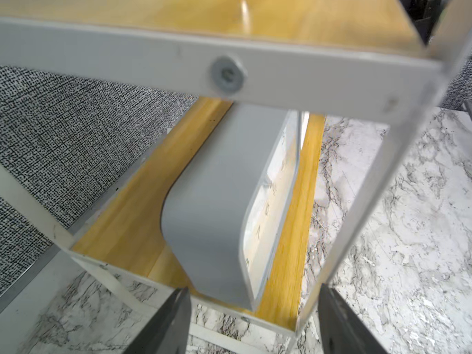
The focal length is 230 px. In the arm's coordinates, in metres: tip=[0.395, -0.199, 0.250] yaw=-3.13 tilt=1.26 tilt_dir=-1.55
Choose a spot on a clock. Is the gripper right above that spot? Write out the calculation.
Clock: at (217, 207)
Spot straight below the gripper: below the image
Error right in the image ~ -0.015 m
Error up in the image ~ 0.030 m
Image right, in the arm's axes = (cos(yaw), sin(yaw)) = (cos(-3.13), sin(-3.13)) = (-1.000, -0.012)
Image up, in the arm's axes = (-sin(yaw), cos(yaw)) = (0.012, -1.000)
Move = error right * image right + error up * image up = -0.015 * (-1.000, -0.012) + 0.030 * (0.012, -1.000) = (0.015, -0.030) m
Target = tip + move = (0.395, -0.199) + (0.015, -0.030) = (0.410, -0.229) m
Distance to move = sqrt(0.015**2 + (-0.030)**2) = 0.034 m
Lined up (within 0.02 m)? 0.034 >= 0.02, so no
